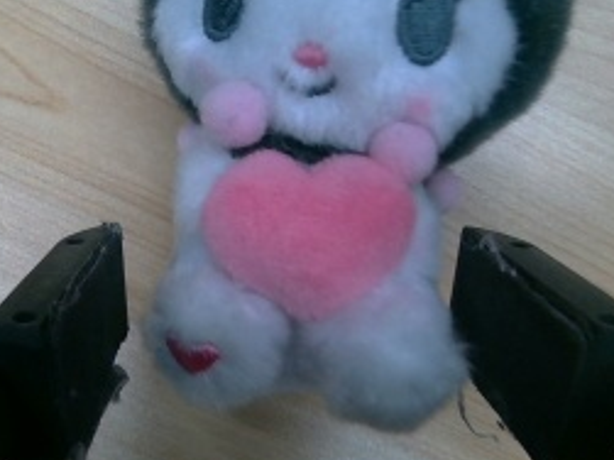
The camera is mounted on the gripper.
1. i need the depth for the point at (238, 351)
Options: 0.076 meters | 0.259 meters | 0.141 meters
0.076 meters
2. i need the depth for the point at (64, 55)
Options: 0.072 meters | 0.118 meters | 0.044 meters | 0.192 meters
0.118 meters
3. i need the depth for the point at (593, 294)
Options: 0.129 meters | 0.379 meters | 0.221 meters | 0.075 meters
0.075 meters
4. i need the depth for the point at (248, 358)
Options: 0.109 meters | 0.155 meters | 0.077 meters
0.077 meters
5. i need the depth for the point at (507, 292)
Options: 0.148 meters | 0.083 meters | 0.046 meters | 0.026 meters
0.083 meters
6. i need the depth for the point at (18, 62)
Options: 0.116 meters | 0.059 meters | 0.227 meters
0.116 meters
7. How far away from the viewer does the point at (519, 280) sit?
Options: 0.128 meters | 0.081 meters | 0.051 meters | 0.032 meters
0.081 meters
